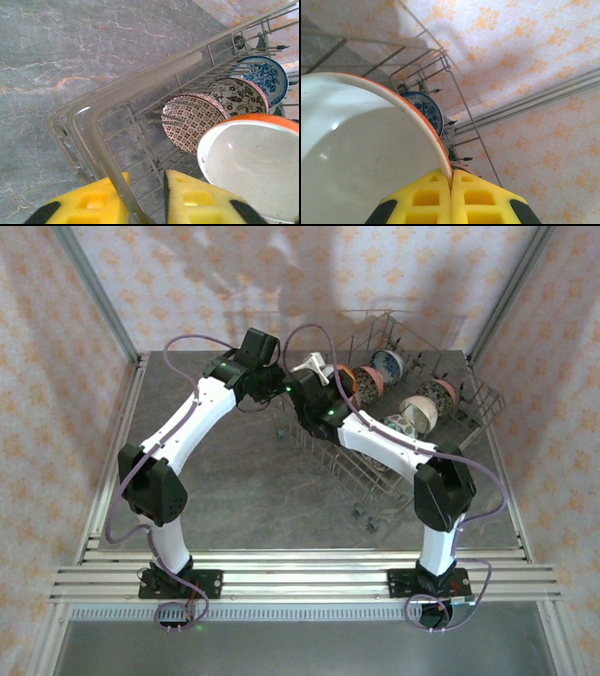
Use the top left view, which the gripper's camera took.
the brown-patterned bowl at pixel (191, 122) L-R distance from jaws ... right: 7.4 centimeters
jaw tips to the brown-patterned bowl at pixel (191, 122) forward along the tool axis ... 21.6 centimeters
